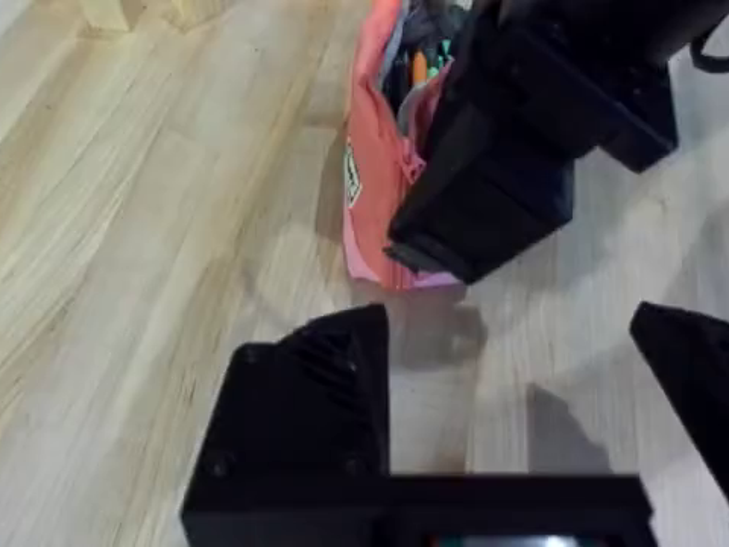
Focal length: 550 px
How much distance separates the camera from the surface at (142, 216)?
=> 34.6cm
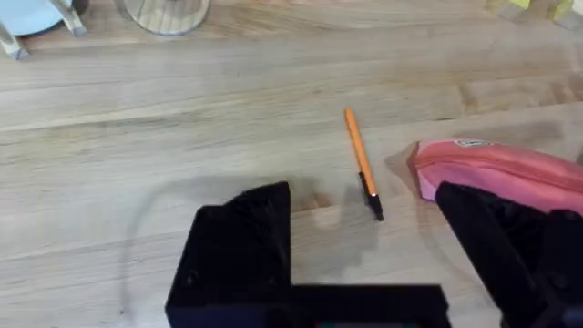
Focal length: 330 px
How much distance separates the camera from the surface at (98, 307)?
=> 35.4cm
